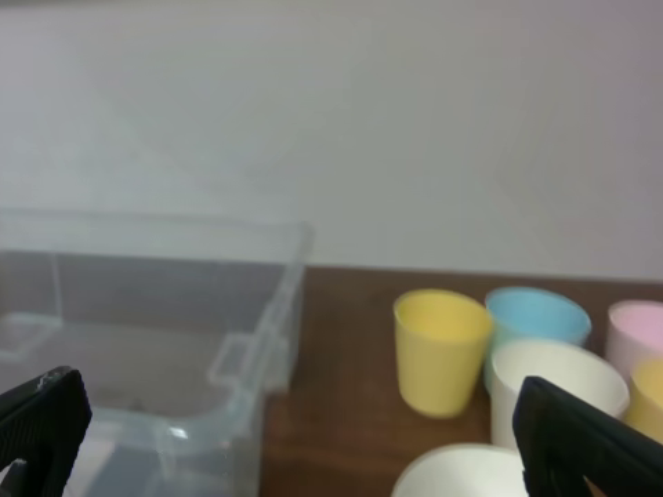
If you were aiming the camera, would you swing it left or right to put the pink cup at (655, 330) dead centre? right
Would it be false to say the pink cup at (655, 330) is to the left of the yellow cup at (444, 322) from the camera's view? yes
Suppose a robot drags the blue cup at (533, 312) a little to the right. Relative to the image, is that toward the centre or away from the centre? away from the centre
